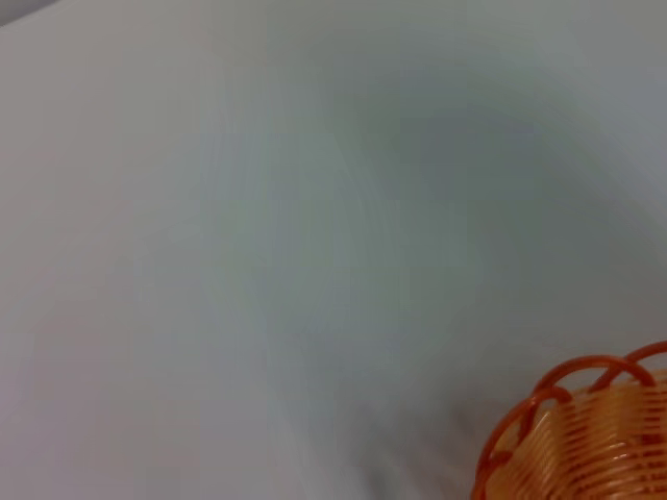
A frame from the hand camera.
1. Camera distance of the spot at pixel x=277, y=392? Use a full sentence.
The distance from the camera to the spot at pixel x=277, y=392 is 22.7 centimetres.
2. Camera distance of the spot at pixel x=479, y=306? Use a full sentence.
The distance from the camera to the spot at pixel x=479, y=306 is 24.3 centimetres.
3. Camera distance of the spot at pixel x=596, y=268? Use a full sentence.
The distance from the camera to the spot at pixel x=596, y=268 is 25.1 centimetres.
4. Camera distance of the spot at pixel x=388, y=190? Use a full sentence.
The distance from the camera to the spot at pixel x=388, y=190 is 26.4 centimetres.
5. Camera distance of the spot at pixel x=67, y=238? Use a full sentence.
The distance from the camera to the spot at pixel x=67, y=238 is 25.6 centimetres.
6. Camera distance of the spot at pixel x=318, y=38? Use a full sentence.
The distance from the camera to the spot at pixel x=318, y=38 is 29.7 centimetres.
